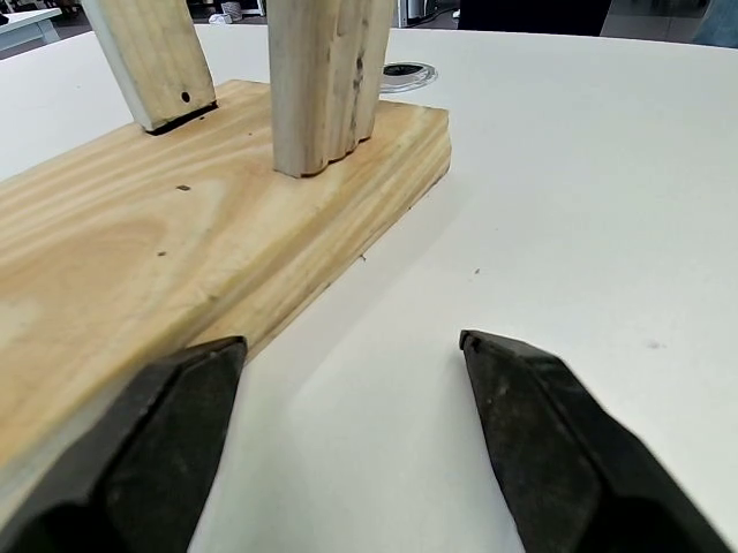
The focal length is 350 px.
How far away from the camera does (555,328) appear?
11.5cm

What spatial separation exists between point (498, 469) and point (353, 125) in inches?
5.12

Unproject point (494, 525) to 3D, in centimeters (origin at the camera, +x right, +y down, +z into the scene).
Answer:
(3.0, 5.0, 8.0)

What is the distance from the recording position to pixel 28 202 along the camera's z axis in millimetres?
139

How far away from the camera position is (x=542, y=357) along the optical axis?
0.237 ft

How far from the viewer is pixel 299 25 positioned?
0.11 meters

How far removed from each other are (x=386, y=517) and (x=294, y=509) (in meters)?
0.02

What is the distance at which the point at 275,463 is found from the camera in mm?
93

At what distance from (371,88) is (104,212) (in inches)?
4.33

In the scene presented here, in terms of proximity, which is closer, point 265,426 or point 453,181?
point 265,426

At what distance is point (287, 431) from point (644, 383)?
4.07 inches

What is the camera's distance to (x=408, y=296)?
0.13 m

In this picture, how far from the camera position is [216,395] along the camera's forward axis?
0.270ft

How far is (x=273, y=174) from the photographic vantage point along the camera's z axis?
0.14m

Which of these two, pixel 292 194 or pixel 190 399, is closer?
pixel 190 399

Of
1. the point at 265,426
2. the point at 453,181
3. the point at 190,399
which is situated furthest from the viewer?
the point at 453,181

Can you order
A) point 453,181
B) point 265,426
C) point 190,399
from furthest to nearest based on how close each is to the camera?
point 453,181
point 265,426
point 190,399

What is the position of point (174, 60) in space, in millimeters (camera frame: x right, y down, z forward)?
(-96, -124, 177)

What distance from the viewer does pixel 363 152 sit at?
14.6 cm

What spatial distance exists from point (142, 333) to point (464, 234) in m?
0.12

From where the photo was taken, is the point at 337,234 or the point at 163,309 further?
the point at 337,234

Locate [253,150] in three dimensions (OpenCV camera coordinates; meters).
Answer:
(-0.047, -0.066, 0.149)

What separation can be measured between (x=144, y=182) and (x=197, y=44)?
0.10m
